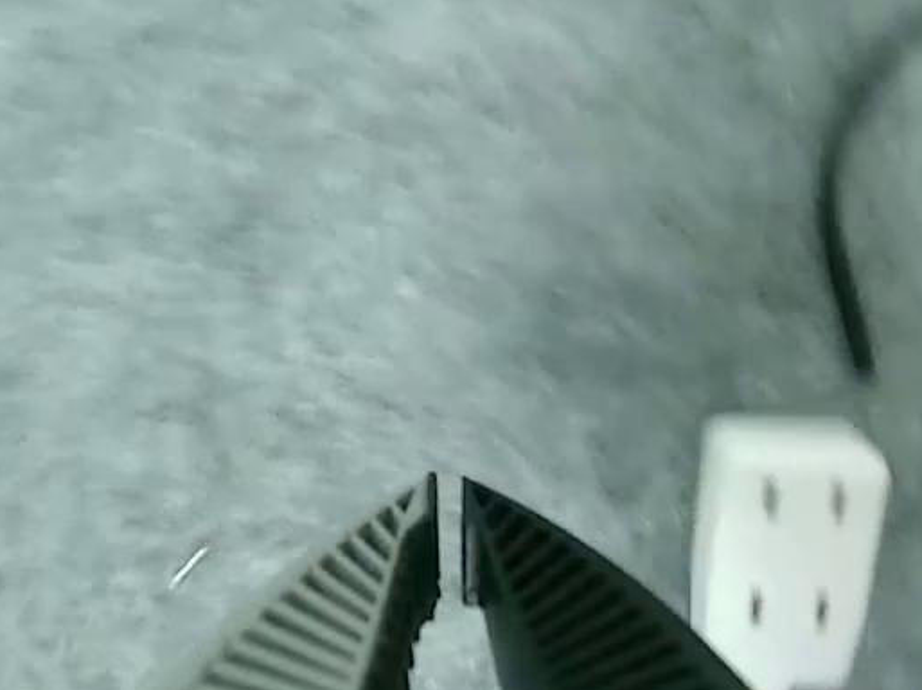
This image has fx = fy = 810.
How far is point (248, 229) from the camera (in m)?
0.165
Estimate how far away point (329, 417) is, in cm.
16.7
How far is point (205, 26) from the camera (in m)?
0.163
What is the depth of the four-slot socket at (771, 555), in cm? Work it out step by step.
True size ≈ 3.4 cm
Edge pixels: (692, 547), (875, 566)
Apparent size = sqrt((875 - 692)^2 + (566 - 547)^2) = 184 px
Depth = focal length * true size / apparent size = 810 * 3.4 / 184 = 15.0 cm
